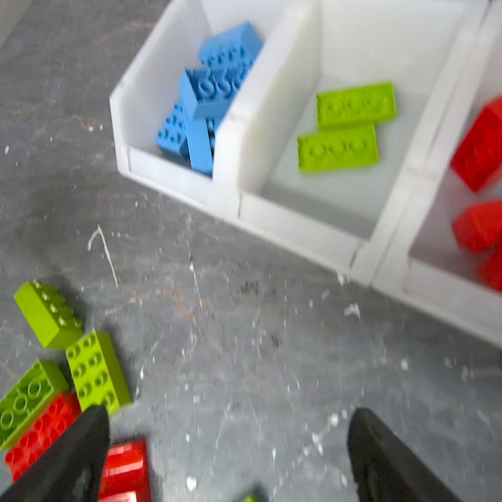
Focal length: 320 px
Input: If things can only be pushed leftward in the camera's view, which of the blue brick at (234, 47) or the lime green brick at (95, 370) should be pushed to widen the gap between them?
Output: the lime green brick
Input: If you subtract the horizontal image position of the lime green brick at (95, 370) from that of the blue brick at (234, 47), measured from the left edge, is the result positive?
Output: yes
